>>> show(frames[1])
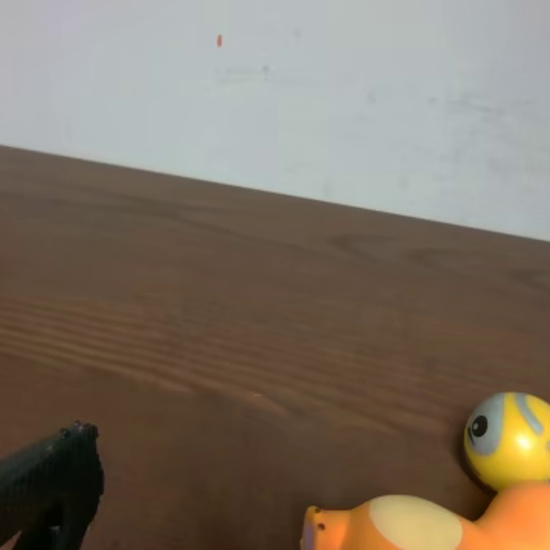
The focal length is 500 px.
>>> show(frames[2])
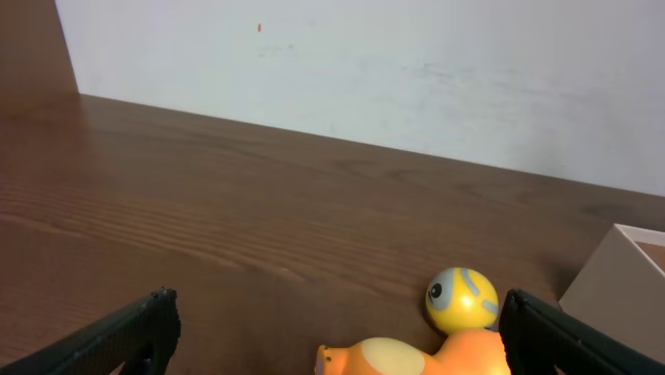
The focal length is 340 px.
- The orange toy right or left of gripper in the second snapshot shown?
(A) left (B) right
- B
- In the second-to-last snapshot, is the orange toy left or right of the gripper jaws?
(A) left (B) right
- B
